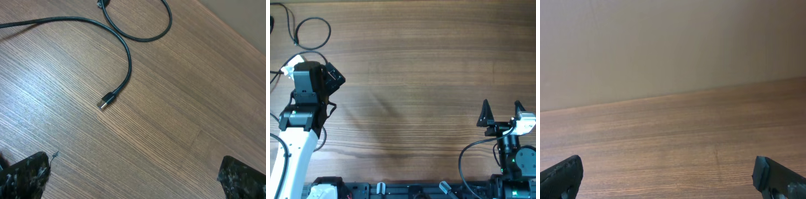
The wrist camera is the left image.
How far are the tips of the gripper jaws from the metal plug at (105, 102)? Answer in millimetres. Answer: My estimate: 199mm.
